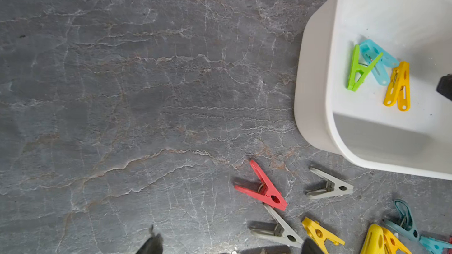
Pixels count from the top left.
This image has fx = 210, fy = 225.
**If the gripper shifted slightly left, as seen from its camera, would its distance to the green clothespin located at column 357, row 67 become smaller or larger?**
larger

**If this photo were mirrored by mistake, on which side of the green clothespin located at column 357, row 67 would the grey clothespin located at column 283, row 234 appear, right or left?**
right

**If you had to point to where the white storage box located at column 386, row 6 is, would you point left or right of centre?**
right

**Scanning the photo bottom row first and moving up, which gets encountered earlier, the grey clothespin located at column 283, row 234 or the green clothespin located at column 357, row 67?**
the grey clothespin

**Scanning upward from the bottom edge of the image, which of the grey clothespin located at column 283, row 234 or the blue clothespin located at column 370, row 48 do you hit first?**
the grey clothespin

